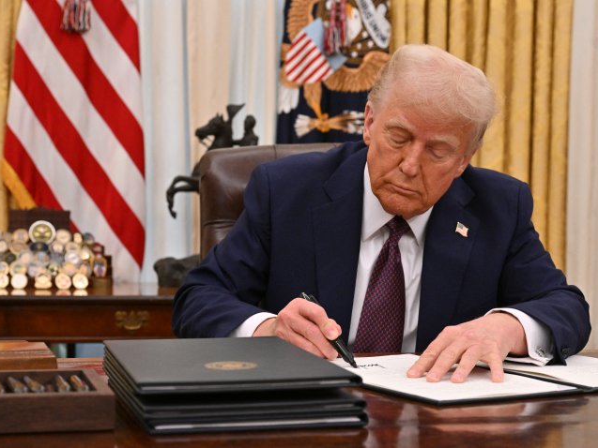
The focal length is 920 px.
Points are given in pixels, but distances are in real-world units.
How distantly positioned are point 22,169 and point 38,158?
104mm

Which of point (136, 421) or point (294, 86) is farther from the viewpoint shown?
point (294, 86)

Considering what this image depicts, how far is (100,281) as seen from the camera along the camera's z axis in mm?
3702

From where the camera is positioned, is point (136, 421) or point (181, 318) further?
point (181, 318)

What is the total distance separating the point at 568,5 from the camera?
4.24 meters

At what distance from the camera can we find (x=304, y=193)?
7.41ft

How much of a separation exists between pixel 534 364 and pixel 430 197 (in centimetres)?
50

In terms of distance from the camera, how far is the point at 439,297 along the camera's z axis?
83.9 inches

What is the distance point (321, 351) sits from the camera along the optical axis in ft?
5.23

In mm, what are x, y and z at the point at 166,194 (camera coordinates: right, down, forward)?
(-578, -129, 4024)

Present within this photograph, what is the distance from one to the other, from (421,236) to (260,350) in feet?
3.11

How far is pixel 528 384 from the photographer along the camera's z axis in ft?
4.76

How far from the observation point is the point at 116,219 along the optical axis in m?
4.13

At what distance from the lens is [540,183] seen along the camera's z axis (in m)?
4.30

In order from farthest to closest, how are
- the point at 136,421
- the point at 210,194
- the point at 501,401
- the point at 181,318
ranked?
the point at 210,194
the point at 181,318
the point at 501,401
the point at 136,421

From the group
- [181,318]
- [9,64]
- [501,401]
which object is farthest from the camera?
[9,64]

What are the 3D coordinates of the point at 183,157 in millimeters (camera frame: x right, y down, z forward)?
(-536, -307, 4278)

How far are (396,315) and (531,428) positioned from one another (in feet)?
3.12

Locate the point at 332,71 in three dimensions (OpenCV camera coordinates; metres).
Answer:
(0.16, -0.70, 4.26)

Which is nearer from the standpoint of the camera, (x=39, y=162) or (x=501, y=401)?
(x=501, y=401)

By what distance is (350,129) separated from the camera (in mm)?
4285

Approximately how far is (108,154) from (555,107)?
2065 millimetres

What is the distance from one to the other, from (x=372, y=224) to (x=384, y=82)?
1.12 ft
